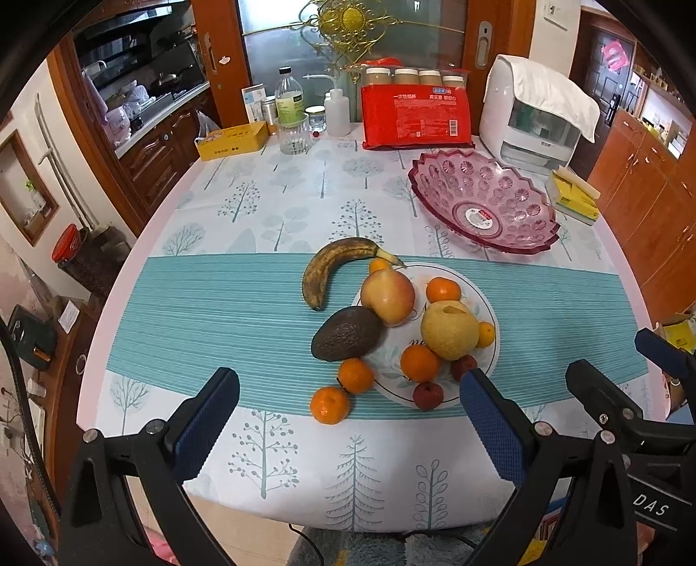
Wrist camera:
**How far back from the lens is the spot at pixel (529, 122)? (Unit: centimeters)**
41.9 centimeters

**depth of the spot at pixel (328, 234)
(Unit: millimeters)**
414 millimeters

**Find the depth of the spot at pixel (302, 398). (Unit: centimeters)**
28.5 centimeters

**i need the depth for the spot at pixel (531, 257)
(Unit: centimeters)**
38.3 centimeters

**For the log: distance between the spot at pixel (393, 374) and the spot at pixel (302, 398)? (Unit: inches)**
4.2 inches

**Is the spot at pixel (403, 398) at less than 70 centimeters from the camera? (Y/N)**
Y

